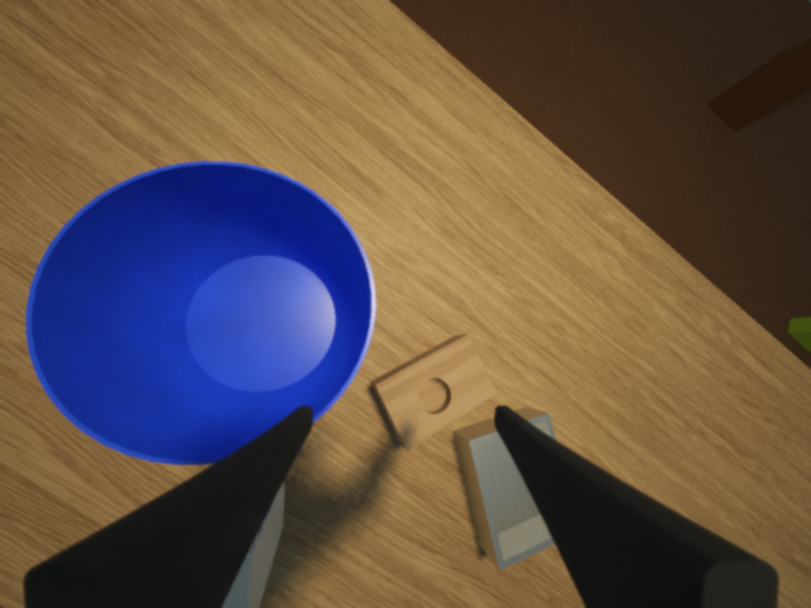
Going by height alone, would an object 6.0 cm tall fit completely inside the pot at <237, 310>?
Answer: Yes
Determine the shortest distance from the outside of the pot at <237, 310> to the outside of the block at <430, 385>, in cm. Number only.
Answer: 3.4
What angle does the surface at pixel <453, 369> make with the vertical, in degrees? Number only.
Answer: 90
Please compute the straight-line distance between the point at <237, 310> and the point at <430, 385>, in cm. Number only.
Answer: 19.1
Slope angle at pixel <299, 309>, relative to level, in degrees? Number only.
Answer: 0
